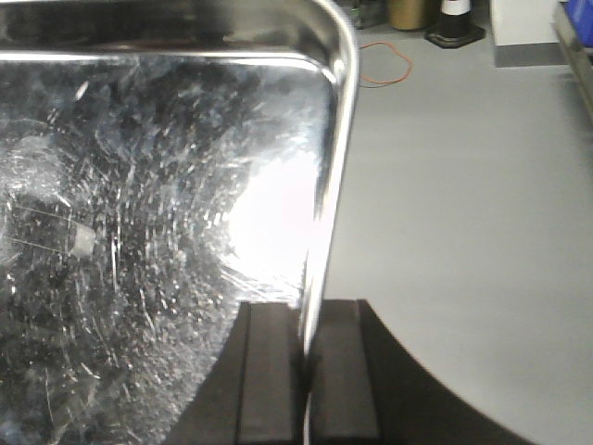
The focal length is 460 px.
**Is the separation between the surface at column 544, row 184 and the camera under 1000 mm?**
No.

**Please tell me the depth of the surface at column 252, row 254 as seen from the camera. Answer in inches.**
~6.4 in.

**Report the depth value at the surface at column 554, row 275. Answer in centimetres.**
~129.9 cm.

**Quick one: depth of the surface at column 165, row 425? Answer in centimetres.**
~17.2 cm.

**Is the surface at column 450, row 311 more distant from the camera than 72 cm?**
Yes.

